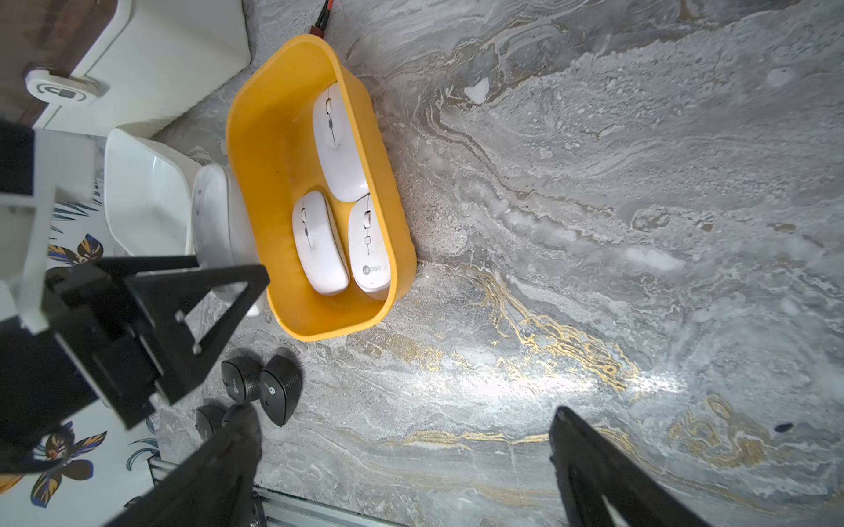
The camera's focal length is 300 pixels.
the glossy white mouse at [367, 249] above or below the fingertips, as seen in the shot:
Above
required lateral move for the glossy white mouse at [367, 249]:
Left
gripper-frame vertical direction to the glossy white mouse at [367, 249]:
Down
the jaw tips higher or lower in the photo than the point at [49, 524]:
Higher
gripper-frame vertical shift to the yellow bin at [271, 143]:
1.8 inches up
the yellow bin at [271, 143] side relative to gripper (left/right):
Left
